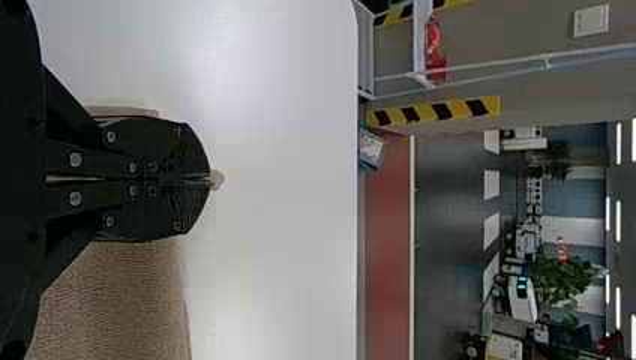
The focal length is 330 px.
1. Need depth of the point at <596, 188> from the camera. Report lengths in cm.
~1141 cm.
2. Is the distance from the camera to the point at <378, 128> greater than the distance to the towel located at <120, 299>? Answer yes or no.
Yes.
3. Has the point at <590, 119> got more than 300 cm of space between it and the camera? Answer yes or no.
No.
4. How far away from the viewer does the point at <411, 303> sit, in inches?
~115 in.
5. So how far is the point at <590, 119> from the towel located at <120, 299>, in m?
~2.59 m.
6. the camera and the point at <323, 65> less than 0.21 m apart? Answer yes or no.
No.
